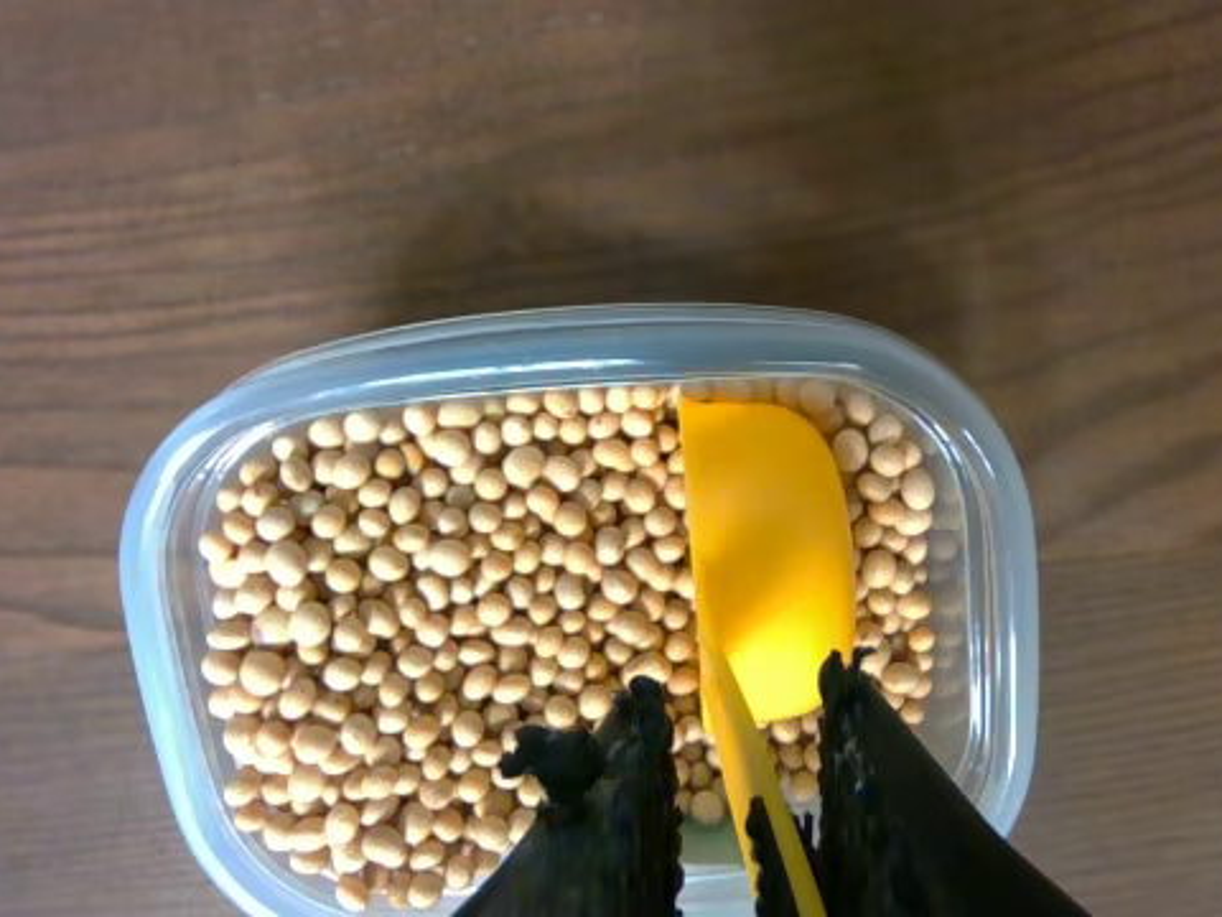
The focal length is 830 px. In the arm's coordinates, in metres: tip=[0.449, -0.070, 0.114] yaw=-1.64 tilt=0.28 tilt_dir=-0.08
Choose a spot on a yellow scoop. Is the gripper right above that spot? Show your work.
Yellow scoop: at (765, 574)
Going straight down, the gripper lands at: (718, 607)
Offset right in the image: about 0.008 m
Offset up in the image: about 0.007 m
Image right, in the arm's axes = (cos(yaw), sin(yaw)) = (cos(-1.64), sin(-1.64)) = (-0.069, -0.998)
Image up, in the arm's axes = (-sin(yaw), cos(yaw)) = (0.998, -0.069)
Move = offset right * image right + offset up * image up = 0.008 * (-0.069, -0.998) + 0.007 * (0.998, -0.069) = (0.006, -0.008) m
Target = tip + move = (0.449, -0.070) + (0.006, -0.008) = (0.455, -0.078) m
Distance to move = sqrt(0.006^2 + (-0.008)^2) = 0.010 m
Lined up (within 0.02 m)? 0.010 < 0.02, so yes
